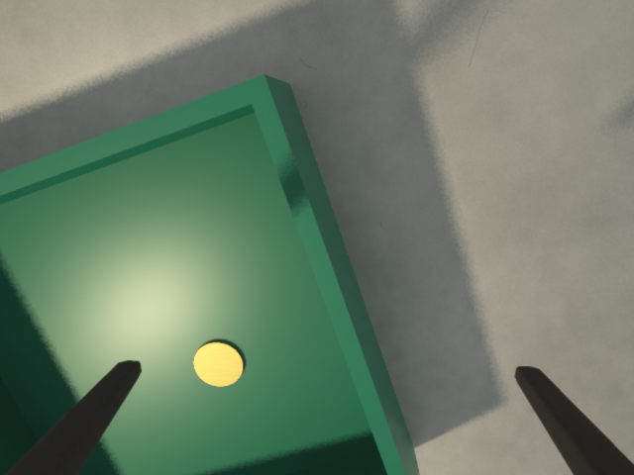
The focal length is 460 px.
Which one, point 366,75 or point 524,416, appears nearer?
point 366,75

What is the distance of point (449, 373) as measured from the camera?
220mm

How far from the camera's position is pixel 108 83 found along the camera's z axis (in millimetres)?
189

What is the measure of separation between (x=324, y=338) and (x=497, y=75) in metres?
0.14

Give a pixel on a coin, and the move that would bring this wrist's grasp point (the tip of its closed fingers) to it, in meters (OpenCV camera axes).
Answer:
(218,363), offset (-0.050, 0.028, 0.107)

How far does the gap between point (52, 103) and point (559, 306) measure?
0.786 feet

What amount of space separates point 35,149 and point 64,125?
0.060 feet

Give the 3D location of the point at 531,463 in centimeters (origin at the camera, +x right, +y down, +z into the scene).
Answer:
(11.0, 11.6, 23.3)

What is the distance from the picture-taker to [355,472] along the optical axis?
0.734 ft

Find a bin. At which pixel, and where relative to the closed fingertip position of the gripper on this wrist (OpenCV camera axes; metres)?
(186, 286), offset (-0.062, -0.010, 0.098)

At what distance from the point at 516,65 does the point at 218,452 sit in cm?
22.9

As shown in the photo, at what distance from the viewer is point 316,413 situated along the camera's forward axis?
0.23m

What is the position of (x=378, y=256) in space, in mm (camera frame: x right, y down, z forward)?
(28, 9, 205)

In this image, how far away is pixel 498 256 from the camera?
20.2 centimetres

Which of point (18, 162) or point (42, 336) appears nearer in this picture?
point (18, 162)

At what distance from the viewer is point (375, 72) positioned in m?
0.18

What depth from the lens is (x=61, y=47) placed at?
0.609ft

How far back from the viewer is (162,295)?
212 millimetres

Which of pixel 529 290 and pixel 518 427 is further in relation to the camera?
pixel 518 427
